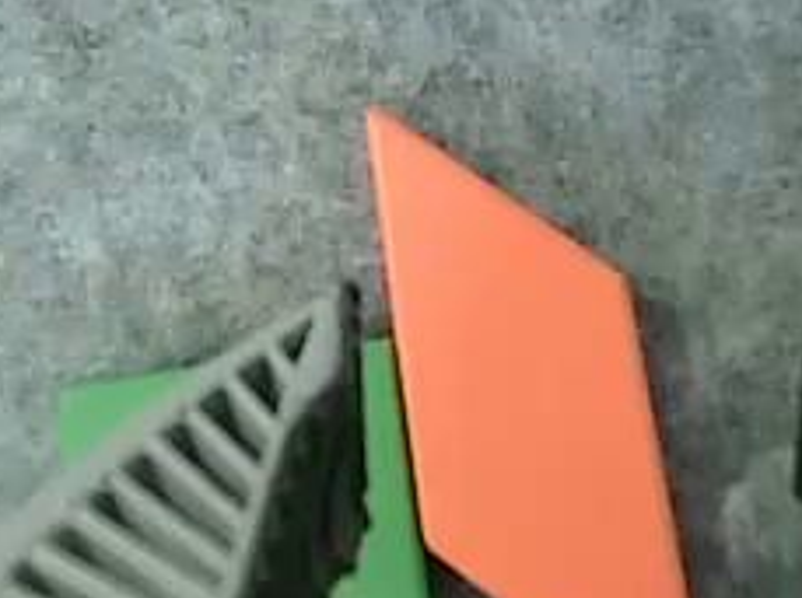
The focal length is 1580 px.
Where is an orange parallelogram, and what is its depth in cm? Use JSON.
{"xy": [530, 421], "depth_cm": 16.2}
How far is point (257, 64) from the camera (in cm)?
18.4
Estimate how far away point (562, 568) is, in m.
0.157
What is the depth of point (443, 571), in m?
0.168
